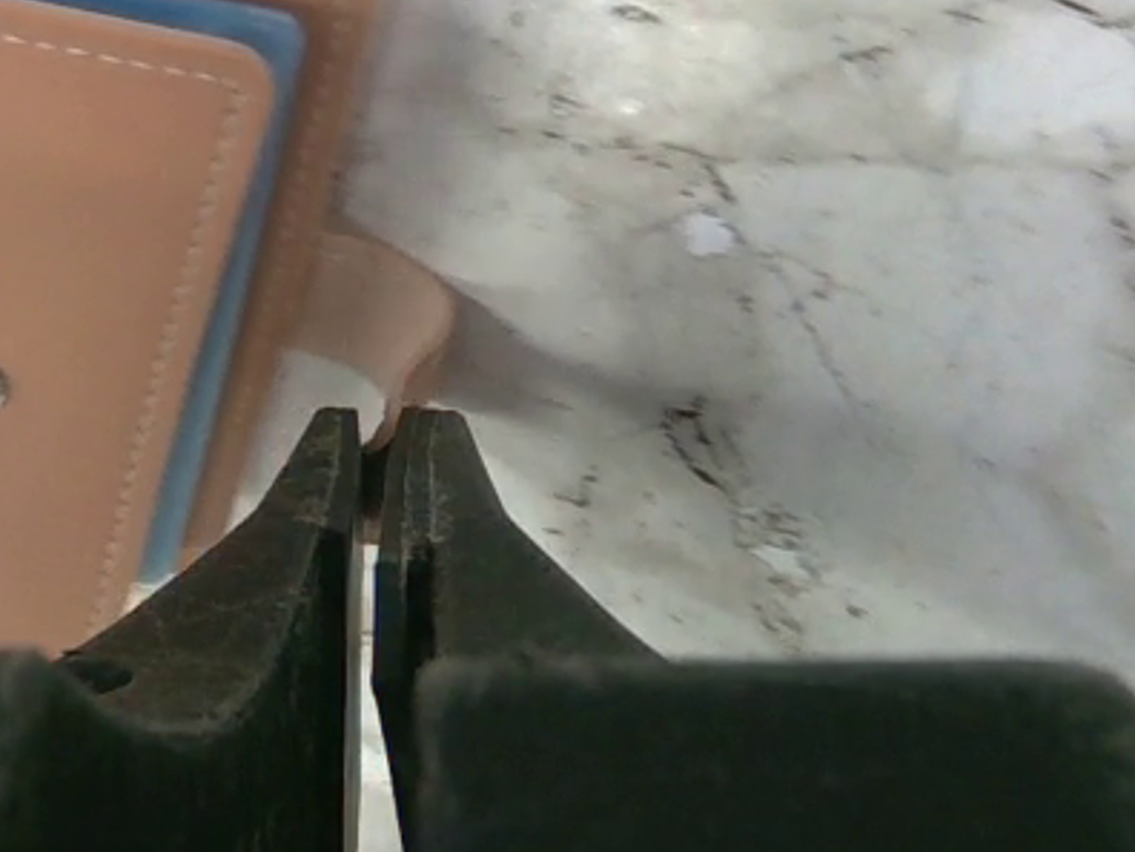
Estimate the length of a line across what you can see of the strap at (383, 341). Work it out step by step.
Actual size ≈ 2.0 cm
Edge pixels: (301, 318), (441, 358)
Size in the image = sqrt((441 - 301)^2 + (358 - 318)^2) = 146 px
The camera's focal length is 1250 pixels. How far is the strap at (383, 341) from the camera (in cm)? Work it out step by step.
Distance = focal length * actual size / size in the image = 1250 * 2.0 / 146 = 17.1 cm
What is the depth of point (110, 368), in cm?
14.1
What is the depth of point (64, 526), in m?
0.154
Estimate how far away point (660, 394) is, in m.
0.159
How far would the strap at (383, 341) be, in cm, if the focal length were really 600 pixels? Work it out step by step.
Distance = focal length * actual size / size in the image = 600 * 2.0 / 146 = 8.2 cm
